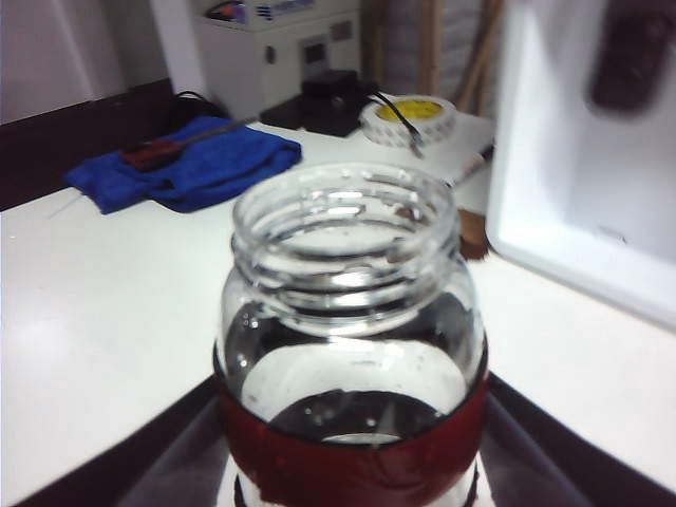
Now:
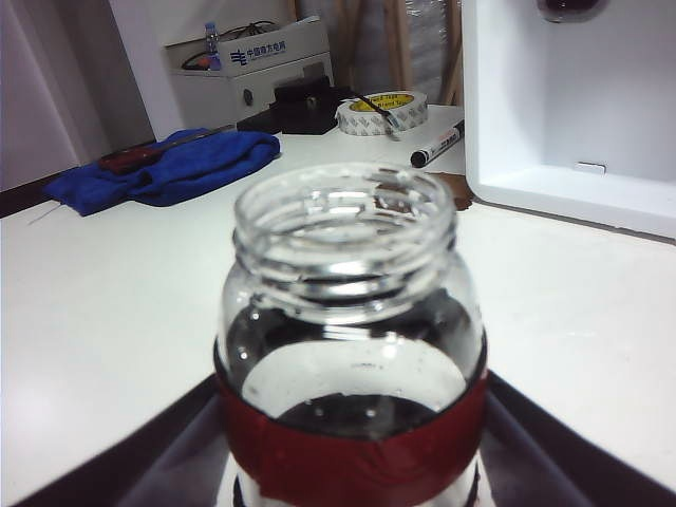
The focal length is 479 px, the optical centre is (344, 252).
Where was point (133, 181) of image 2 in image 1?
[155, 183]
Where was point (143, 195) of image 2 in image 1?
[163, 199]
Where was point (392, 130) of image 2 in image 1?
[416, 145]
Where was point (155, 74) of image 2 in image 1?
[177, 20]
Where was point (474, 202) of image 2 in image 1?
[491, 252]
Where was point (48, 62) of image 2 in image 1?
out of view
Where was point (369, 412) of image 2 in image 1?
moved
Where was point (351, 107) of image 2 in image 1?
[376, 112]
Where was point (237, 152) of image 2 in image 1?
[258, 159]
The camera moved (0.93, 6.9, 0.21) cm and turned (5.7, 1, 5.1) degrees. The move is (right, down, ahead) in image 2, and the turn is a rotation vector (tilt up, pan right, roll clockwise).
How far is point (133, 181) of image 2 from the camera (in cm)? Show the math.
Same point in image 1: (155, 183)
Lens distortion: small
With the camera's turn undone = (155, 183) rotated by (-5.7, -1, -5.1) degrees = (143, 248)
Disparity in y = 248 - 181 = 67 px
Pixels from centre = 248 - 252 = -4 px
Depth = (focal length * move down - pixels from centre * move ahead) / disparity = (479 * 6.9 - (-4) * 0.21) / 67 = (3305.1 - (-0.84)) / 67 = 3305.94 / 67 = 49.3 cm
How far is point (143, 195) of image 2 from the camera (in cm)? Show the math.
Same point in image 1: (163, 199)
Lens distortion: small
With the camera's turn undone = (163, 199) rotated by (-5.7, -1, -5.1) degrees = (152, 263)
Disparity in y = 263 - 195 = 68 px
Pixels from centre = 263 - 252 = 11 px
Depth = (focal length * move down - pixels from centre * move ahead) / disparity = (479 * 6.9 - 11 * 0.21) / 68 = (3305.1 - 2.31) / 68 = 3302.79 / 68 = 48.6 cm
